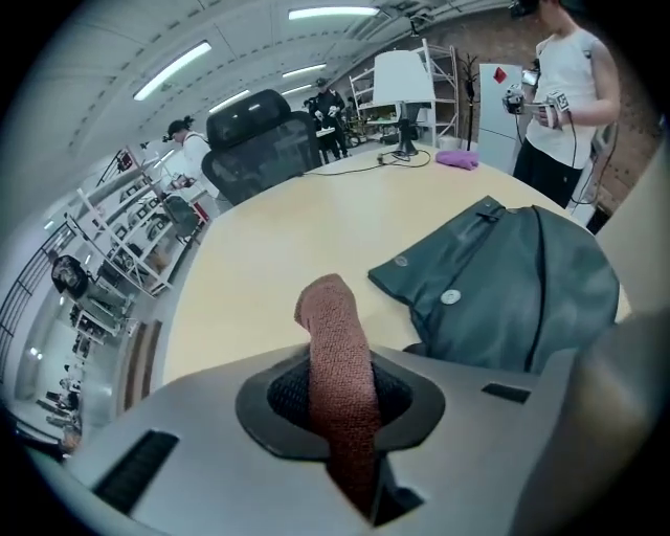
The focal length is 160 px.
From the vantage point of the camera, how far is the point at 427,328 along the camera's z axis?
14.0 centimetres

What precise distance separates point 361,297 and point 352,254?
79 mm

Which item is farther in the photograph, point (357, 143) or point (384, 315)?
point (357, 143)

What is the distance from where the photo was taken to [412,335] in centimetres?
15.4

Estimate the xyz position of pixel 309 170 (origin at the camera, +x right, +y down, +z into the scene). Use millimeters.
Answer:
(-124, -454, 681)

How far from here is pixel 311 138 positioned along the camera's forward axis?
60.7 cm

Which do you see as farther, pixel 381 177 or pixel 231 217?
pixel 231 217

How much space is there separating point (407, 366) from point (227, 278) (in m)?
0.352

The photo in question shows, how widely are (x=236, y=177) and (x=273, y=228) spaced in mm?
448

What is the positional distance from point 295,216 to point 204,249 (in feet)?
1.104

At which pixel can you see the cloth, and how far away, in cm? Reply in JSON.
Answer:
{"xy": [340, 366], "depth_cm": 7.0}

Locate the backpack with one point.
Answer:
[512, 282]

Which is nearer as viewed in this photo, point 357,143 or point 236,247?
point 236,247

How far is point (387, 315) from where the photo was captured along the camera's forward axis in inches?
6.95

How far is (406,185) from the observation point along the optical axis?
359 millimetres

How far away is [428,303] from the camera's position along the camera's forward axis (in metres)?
0.154

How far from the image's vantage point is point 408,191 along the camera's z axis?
339mm

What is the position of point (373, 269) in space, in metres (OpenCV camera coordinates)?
(0.052, 0.006, 0.213)

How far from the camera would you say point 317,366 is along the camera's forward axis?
71 millimetres
